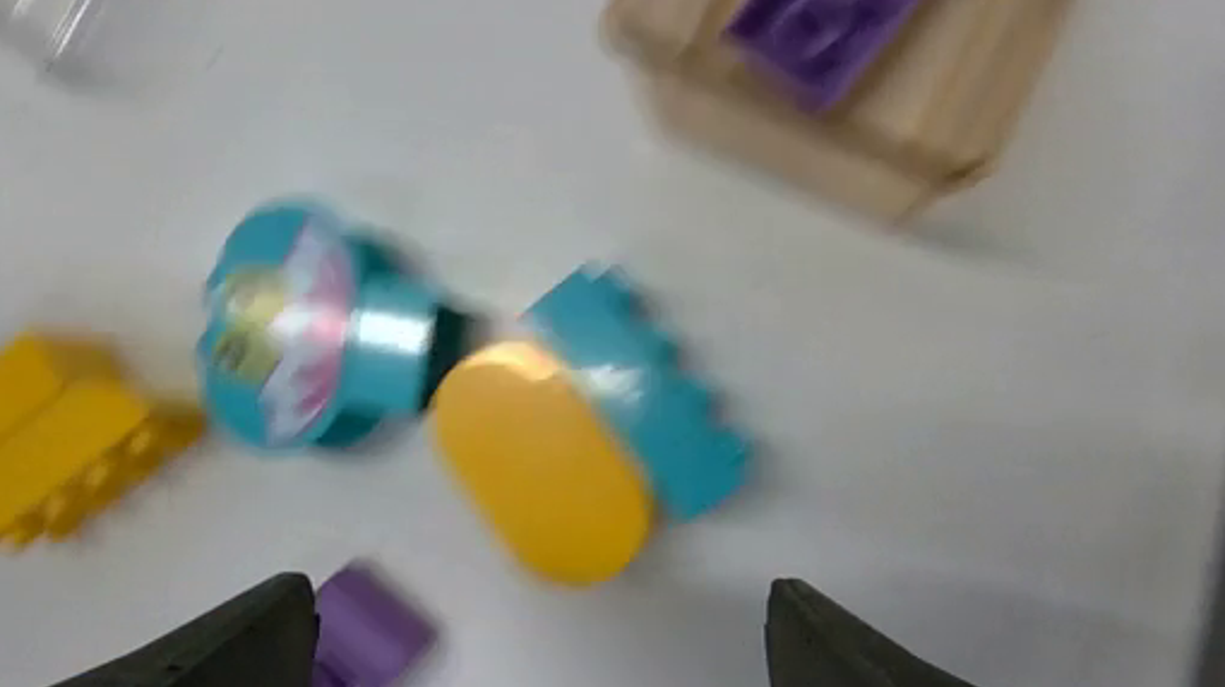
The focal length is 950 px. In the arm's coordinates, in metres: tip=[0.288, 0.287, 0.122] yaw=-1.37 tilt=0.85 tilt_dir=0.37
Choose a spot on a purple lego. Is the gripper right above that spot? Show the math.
Purple lego: at (373, 635)
Where the gripper would land: (611, 548)
Gap right in the picture: about -0.064 m
Gap up in the picture: about -0.026 m
Picture right, in the arm's axes = (cos(yaw), sin(yaw)) = (cos(-1.37), sin(-1.37)) = (0.199, -0.980)
Picture up, in the arm's axes = (-sin(yaw), cos(yaw)) = (0.980, 0.199)
Move = gap right * picture right + gap up * picture up = -0.064 * (0.199, -0.980) + (-0.026) * (0.980, 0.199) = (-0.038, 0.058) m
Target = tip + move = (0.288, 0.287) + (-0.038, 0.058) = (0.250, 0.345) m
Distance to move = sqrt((-0.038)^2 + 0.058^2) = 0.069 m
Lined up (within 0.02 m)? 0.069 >= 0.02, so no
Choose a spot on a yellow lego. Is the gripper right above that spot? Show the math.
Yellow lego: at (68, 435)
Where the gripper would land: (611, 548)
Gap right in the picture: about -0.144 m
Gap up in the picture: about 0.026 m
Picture right, in the arm's axes = (cos(yaw), sin(yaw)) = (cos(-1.37), sin(-1.37)) = (0.199, -0.980)
Picture up, in the arm's axes = (-sin(yaw), cos(yaw)) = (0.980, 0.199)
Move = gap right * picture right + gap up * picture up = -0.144 * (0.199, -0.980) + 0.026 * (0.980, 0.199) = (-0.003, 0.146) m
Target = tip + move = (0.288, 0.287) + (-0.003, 0.146) = (0.285, 0.433) m
Distance to move = sqrt((-0.003)^2 + 0.146^2) = 0.146 m
Lined up (within 0.02 m)? 0.146 >= 0.02, so no
